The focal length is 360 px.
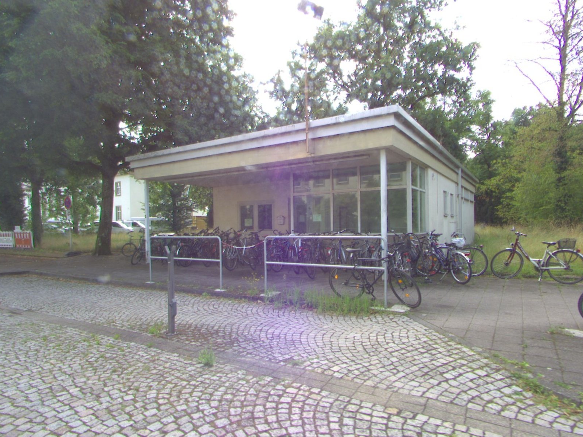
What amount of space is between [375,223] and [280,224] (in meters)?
3.92

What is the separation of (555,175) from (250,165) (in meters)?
22.4

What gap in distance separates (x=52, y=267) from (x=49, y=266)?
516mm

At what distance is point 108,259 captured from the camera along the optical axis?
48.8ft

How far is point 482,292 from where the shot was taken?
711cm

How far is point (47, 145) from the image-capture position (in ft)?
50.3

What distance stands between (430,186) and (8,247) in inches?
1035

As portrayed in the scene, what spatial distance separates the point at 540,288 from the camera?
23.7 feet

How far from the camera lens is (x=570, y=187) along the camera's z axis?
21.7 meters

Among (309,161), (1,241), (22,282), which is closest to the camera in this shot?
(309,161)

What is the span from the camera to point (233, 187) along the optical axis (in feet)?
52.0

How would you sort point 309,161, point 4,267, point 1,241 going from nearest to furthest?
point 309,161
point 4,267
point 1,241

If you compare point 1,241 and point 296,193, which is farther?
point 1,241

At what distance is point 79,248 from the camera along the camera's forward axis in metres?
19.5

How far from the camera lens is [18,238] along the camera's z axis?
22675mm

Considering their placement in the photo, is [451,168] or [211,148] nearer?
[211,148]

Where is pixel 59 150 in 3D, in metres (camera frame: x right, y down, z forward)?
(-10.04, -2.83, 15.33)

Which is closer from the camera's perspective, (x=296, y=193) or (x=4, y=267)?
(x=296, y=193)

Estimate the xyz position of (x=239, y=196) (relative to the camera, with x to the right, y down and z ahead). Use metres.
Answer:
(-2.29, -0.92, 15.69)

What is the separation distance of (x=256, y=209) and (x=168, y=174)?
4201 mm

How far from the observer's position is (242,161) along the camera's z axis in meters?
10.4

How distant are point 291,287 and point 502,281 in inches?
186

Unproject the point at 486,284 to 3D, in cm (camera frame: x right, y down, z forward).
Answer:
(424, 137, 785)
